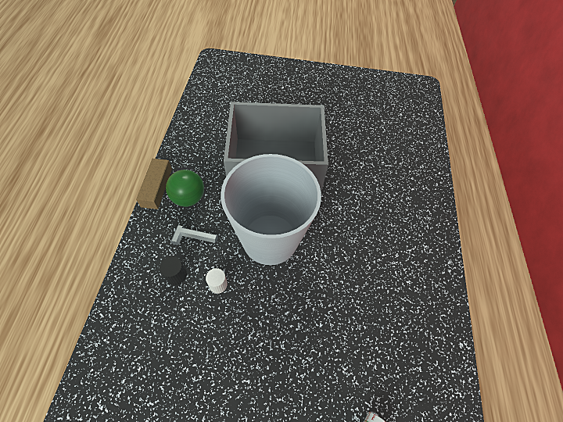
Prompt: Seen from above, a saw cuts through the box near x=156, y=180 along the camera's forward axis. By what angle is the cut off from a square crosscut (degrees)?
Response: around 84 degrees

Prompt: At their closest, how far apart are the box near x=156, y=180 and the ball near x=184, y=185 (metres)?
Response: around 0.010 m

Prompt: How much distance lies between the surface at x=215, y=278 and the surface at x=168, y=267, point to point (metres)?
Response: around 0.045 m

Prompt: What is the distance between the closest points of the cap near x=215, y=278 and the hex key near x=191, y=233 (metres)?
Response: around 0.035 m

